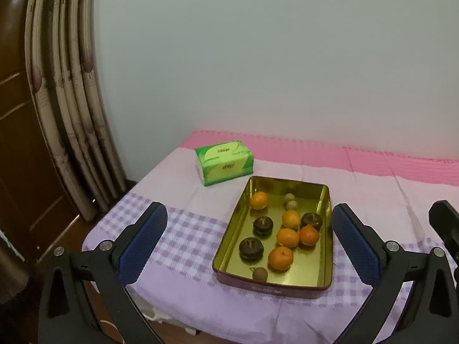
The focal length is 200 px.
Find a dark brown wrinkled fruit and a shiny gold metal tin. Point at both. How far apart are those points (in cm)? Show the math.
Dark brown wrinkled fruit: pixel (262, 226), depth ≈ 33.5 cm
Shiny gold metal tin: pixel (310, 273), depth ≈ 26.1 cm
Offset across the image ≈ 9.9 cm
Depth offset = 33.5 - 26.1 = 7.4 cm
Straight-line distance = √(offset across the image² + depth offset²) = √(9.9² + 7.4²) = 12.4 cm
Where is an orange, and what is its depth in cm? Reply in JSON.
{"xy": [280, 258], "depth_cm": 26.3}
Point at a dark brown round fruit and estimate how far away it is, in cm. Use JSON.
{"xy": [250, 247], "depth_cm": 29.0}
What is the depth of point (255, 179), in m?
0.43
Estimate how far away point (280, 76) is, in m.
0.59
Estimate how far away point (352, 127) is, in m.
0.59
